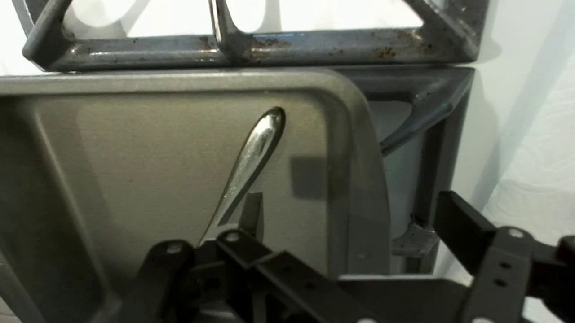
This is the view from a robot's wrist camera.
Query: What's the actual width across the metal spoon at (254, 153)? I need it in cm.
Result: Maybe 1.5 cm.
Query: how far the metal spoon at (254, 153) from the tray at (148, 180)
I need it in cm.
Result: About 7.6 cm apart.
